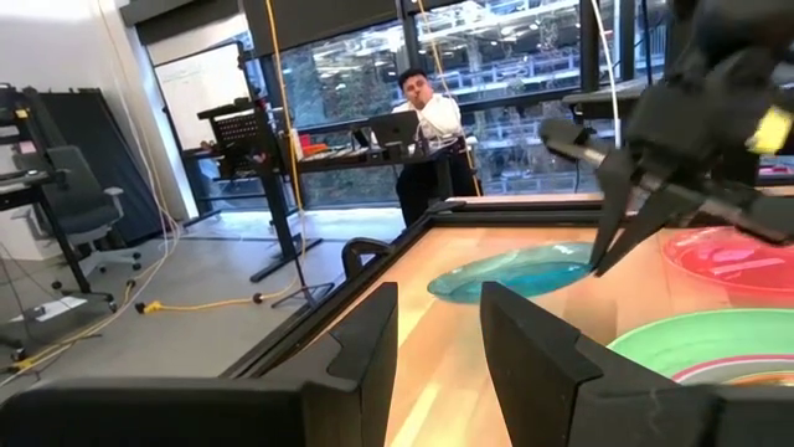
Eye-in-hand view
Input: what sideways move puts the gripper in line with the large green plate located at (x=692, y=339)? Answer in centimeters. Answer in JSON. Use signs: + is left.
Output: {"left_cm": -19.1}
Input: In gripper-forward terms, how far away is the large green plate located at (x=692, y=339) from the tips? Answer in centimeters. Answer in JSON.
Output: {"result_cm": 13.6}
